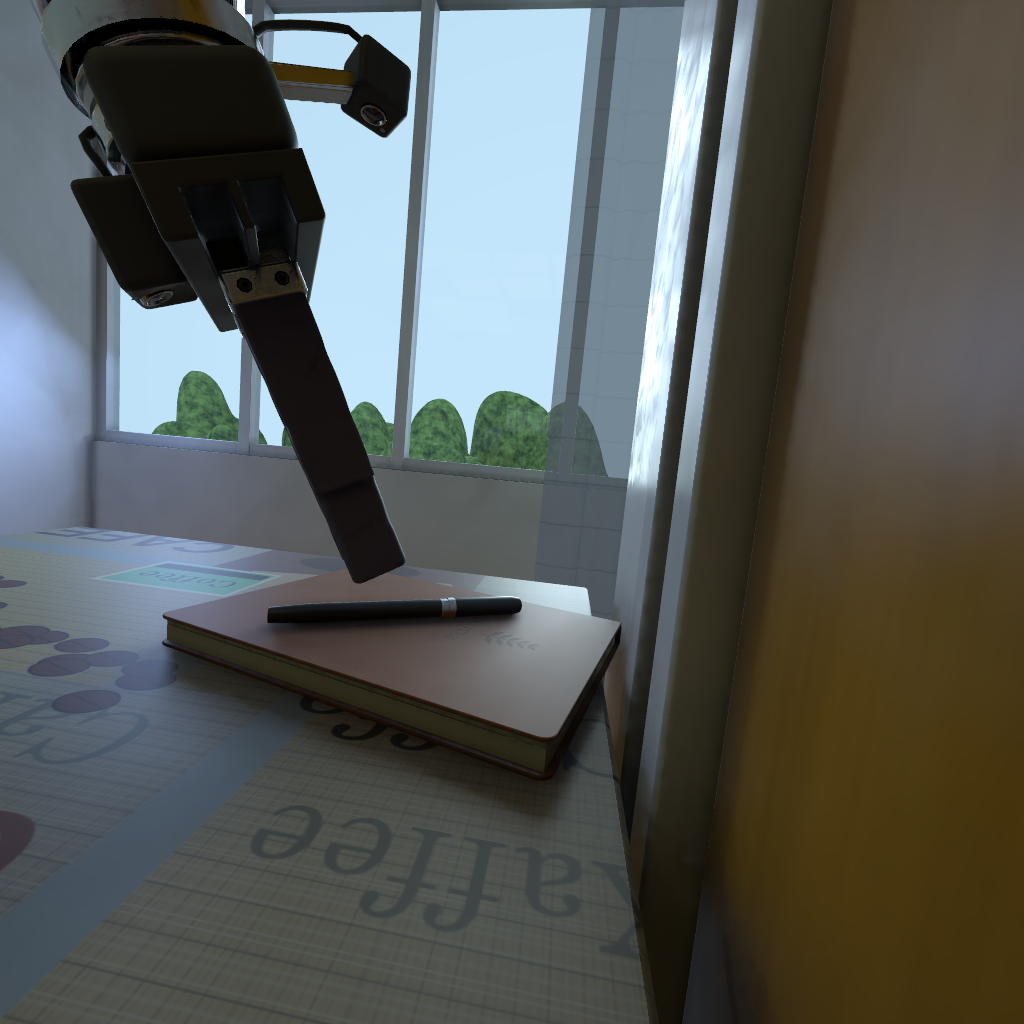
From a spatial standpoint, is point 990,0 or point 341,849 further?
point 341,849

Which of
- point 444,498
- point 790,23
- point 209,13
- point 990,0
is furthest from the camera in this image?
point 444,498

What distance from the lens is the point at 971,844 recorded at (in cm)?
5.8

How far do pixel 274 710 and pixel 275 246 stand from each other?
179 millimetres

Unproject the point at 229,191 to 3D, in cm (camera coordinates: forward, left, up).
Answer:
(13.4, 8.3, 9.4)

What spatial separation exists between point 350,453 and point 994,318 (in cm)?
18.3

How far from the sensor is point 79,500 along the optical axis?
1899mm

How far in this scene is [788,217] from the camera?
0.126m

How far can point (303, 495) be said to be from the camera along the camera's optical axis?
1.825 metres

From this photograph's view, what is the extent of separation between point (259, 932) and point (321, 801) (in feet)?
0.130

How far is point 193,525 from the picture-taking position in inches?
74.61

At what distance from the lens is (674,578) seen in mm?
147

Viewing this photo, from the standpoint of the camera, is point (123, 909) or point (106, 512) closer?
point (123, 909)

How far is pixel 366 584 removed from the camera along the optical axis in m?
0.320

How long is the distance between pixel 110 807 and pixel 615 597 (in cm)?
34.5

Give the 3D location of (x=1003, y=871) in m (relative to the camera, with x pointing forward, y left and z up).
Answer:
(0.054, -0.058, -0.042)

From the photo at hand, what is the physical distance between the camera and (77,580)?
0.320 m

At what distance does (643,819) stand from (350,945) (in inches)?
3.81

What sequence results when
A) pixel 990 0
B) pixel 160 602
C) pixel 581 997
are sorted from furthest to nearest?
1. pixel 160 602
2. pixel 581 997
3. pixel 990 0

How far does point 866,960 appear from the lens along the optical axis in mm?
74

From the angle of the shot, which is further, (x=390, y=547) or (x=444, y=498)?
(x=444, y=498)

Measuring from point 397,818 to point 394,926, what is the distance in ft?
0.106

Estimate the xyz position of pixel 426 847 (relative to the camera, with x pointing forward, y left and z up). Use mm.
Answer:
(127, 24, -93)
